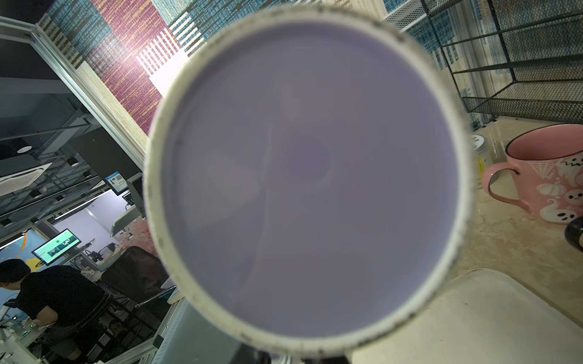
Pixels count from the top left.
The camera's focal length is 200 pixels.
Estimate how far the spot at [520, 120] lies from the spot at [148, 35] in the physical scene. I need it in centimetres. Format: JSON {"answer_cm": 103.7}
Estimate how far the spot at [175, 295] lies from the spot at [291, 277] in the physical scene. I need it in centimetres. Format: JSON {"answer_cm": 102.6}
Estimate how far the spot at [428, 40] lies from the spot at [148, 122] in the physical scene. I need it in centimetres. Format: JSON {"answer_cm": 85.7}
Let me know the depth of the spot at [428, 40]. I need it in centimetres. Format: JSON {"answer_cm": 52.9}
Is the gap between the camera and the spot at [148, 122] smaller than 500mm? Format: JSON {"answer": false}
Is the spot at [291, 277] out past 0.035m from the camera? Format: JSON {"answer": true}
